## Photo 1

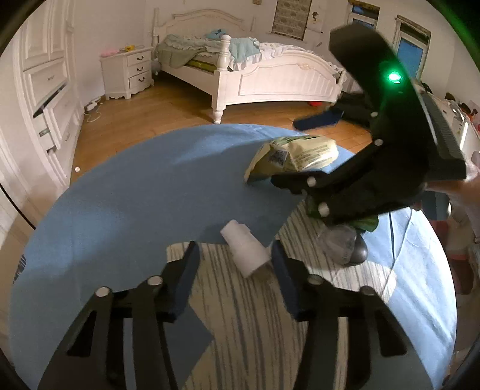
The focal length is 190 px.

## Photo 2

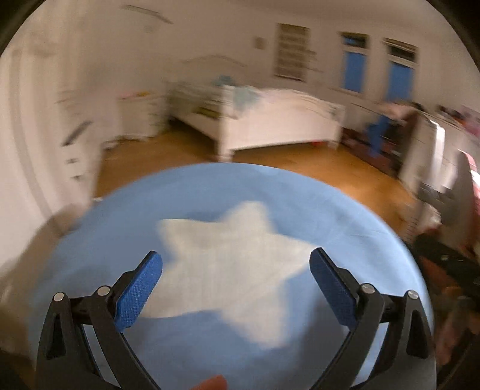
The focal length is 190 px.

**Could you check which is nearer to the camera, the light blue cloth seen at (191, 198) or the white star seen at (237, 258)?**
white star

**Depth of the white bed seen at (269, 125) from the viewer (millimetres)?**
1667

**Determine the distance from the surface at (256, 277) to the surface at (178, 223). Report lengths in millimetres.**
131

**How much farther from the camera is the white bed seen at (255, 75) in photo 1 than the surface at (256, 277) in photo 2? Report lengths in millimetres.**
1031

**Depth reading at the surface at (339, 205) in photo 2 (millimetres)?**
309

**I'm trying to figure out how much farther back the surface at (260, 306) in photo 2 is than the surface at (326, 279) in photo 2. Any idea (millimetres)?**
88

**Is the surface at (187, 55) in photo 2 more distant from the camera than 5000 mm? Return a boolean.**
False

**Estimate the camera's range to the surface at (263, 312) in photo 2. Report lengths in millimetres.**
164

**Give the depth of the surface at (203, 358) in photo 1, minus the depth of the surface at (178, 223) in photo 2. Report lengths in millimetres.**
-171

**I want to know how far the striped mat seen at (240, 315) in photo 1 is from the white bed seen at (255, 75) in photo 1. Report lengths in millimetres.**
1568

